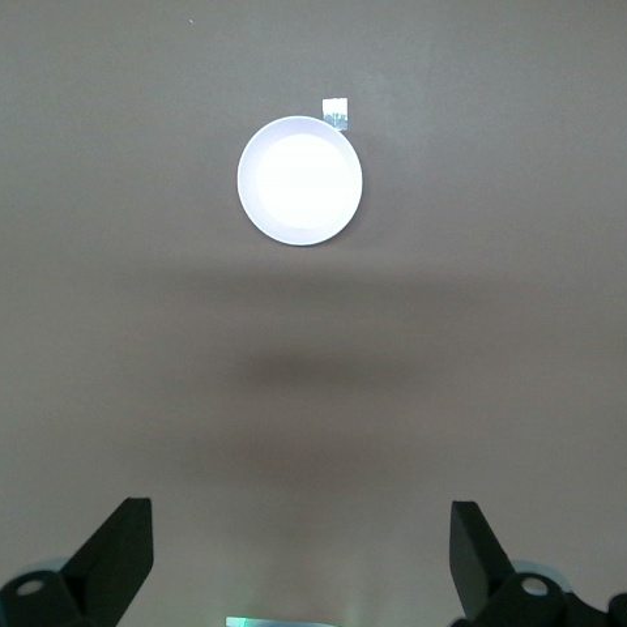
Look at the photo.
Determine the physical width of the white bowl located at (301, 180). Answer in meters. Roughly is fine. That'd be about 0.13 m.
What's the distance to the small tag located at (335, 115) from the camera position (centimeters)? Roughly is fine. I'd estimate 50 cm.
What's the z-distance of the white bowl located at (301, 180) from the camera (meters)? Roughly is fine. About 0.52 m from the camera.
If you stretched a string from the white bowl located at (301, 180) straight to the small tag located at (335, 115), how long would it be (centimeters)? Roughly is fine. I'd say 7 cm.
